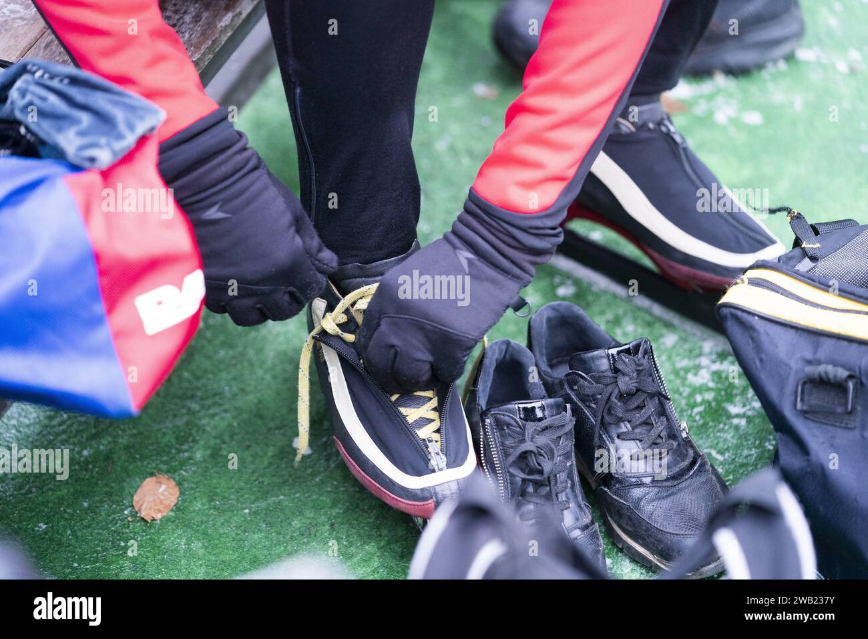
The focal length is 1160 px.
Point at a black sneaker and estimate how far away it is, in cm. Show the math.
Pixel: (380, 419)
Endpoints: (323, 291), (435, 508)
Size in the image = sqrt((435 - 323)**2 + (508 - 291)**2) = 244 px
Physical size ~ 22.6 cm
Distance = focal length * physical size / size in the image = 1160 * 22.6 / 244 = 107.4 cm
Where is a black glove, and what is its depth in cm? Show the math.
Pixel: (243, 225)
Endpoints: (189, 126), (294, 314)
Size in the image = sqrt((294 - 189)**2 + (314 - 126)**2) = 215 px
Physical size ~ 17.8 cm
Distance = focal length * physical size / size in the image = 1160 * 17.8 / 215 = 96.0 cm
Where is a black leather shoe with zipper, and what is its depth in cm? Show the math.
Pixel: (627, 437)
Endpoints: (557, 301), (703, 575)
Size in the image = sqrt((703 - 557)**2 + (575 - 301)**2) = 310 px
Physical size ~ 29.4 cm
Distance = focal length * physical size / size in the image = 1160 * 29.4 / 310 = 110.0 cm
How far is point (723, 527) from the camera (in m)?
0.89
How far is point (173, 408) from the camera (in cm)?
121.2
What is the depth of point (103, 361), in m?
0.89
